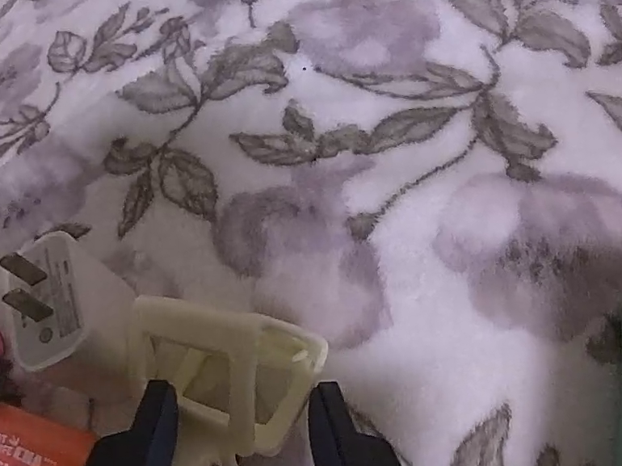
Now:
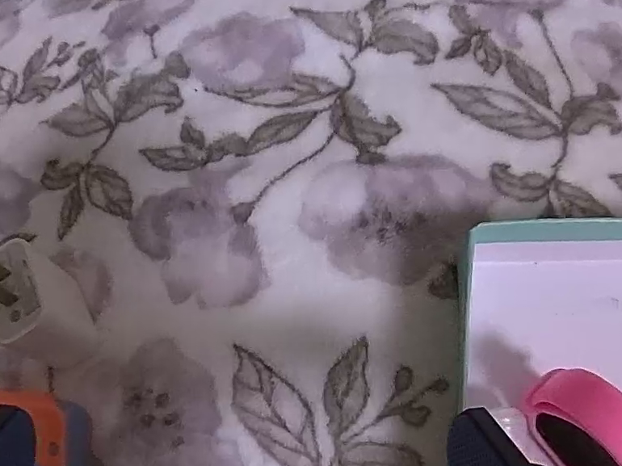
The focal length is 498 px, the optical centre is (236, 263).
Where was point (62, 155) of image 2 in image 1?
[132, 133]
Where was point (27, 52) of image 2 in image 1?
[100, 17]
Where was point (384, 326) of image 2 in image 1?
[533, 394]
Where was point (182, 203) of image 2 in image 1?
[283, 206]
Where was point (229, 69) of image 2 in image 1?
[347, 48]
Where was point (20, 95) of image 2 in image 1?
[88, 63]
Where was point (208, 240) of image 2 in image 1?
[314, 258]
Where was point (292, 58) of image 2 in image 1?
[425, 42]
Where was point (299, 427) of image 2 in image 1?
out of view
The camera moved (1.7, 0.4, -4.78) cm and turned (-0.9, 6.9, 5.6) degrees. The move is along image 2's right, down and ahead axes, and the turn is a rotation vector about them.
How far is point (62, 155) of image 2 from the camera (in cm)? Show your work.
Match in image 1: (132, 133)
Lens distortion: too large to triangulate
Estimated depth ≈ 24.4 cm
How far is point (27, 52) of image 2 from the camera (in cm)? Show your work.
Match in image 1: (100, 17)
Lens distortion: too large to triangulate
Estimated depth ≈ 29.1 cm
